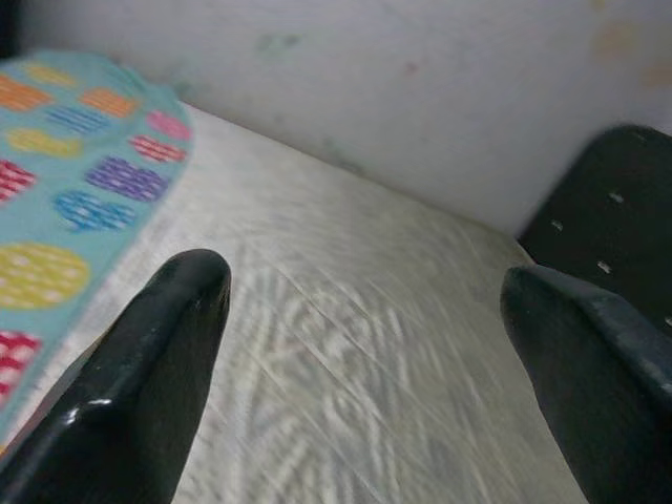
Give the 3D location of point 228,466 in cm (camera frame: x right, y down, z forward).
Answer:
(-12.6, 24.1, 47.9)

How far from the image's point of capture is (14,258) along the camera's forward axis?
1.925ft

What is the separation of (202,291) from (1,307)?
589 millimetres

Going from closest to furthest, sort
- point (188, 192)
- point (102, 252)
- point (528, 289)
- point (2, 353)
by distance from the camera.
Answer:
point (528, 289) → point (2, 353) → point (102, 252) → point (188, 192)

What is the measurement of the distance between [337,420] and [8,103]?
932mm

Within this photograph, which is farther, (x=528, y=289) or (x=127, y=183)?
(x=127, y=183)

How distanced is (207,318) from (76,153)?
0.95 metres

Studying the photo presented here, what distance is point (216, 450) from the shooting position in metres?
0.49

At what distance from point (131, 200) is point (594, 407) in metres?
0.87

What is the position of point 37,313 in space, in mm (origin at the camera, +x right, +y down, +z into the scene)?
(-381, 77, 534)

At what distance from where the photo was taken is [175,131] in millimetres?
1143

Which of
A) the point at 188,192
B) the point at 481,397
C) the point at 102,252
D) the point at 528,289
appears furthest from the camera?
the point at 188,192

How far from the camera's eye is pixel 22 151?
2.585 ft

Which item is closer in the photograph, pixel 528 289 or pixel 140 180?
pixel 528 289

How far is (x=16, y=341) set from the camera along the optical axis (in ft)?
1.61

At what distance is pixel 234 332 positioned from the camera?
2.134ft

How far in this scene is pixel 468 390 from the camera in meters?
0.79

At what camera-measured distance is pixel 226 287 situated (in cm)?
9.8

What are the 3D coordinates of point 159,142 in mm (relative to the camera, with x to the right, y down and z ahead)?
(-450, -272, 1054)

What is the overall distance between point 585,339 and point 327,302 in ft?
2.48

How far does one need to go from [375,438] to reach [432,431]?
0.366ft

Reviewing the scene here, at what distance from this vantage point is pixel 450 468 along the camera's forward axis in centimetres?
61.6

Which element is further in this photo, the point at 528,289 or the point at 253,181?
the point at 253,181
